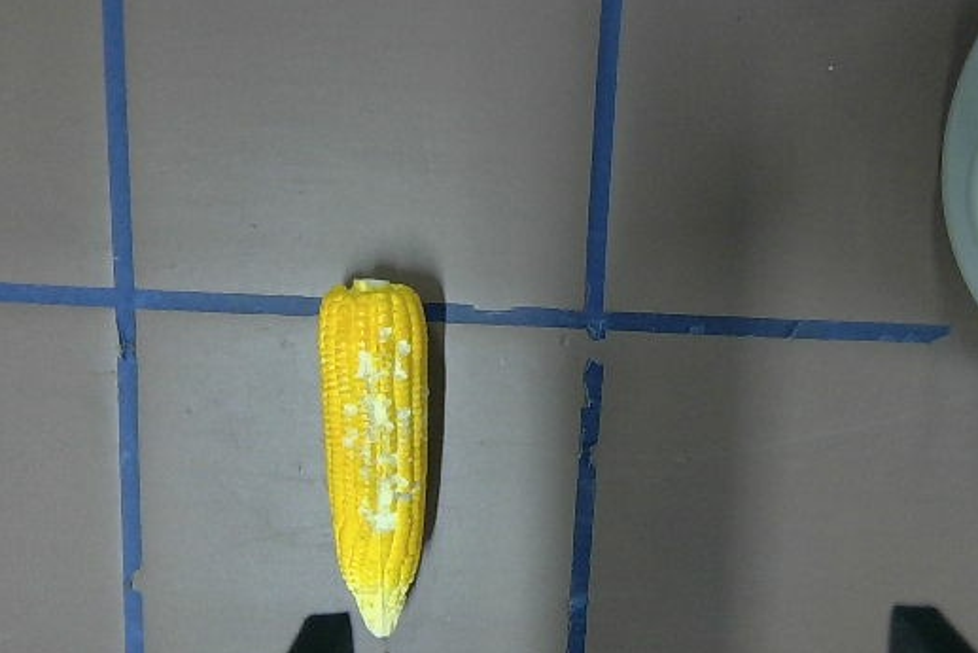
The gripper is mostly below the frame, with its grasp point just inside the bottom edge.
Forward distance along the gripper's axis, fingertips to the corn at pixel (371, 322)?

24.4 centimetres ahead.

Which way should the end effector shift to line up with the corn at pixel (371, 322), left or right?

I'm going with left.

